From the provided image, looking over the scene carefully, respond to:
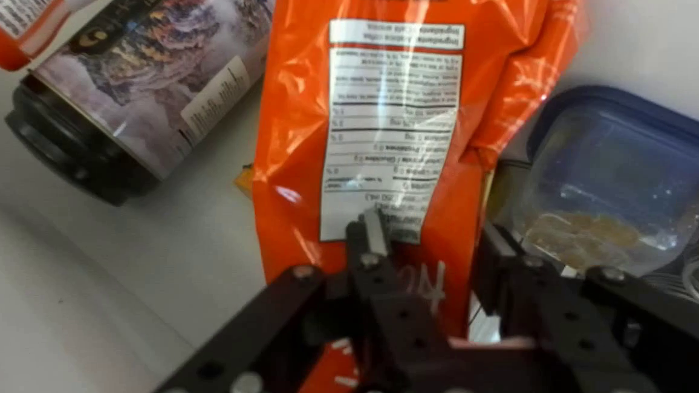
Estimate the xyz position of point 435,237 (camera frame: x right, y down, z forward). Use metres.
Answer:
(0.030, 0.014, 0.154)

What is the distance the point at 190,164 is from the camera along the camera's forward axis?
0.319 meters

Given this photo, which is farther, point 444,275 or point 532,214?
point 532,214

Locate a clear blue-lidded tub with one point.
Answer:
(617,174)

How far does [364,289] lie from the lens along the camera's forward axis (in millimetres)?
114

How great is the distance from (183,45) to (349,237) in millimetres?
177

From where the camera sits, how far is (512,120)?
0.465 feet

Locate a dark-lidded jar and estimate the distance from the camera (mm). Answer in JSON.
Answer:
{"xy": [187, 58], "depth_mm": 258}

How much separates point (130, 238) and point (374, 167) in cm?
23.1

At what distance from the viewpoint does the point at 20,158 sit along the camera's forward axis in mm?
331

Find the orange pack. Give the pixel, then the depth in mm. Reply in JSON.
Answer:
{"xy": [398, 132], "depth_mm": 148}

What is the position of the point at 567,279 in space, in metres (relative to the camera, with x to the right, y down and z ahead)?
(0.062, 0.024, 0.129)

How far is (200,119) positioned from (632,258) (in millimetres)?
241

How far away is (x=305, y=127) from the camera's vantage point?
0.146 meters

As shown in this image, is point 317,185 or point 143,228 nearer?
point 317,185

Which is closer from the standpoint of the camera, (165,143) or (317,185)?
(317,185)

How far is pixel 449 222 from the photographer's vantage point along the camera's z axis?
5.96 inches

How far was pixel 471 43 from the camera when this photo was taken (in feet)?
0.454

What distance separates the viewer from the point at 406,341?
9.0 cm

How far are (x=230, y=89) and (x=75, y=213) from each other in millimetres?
150
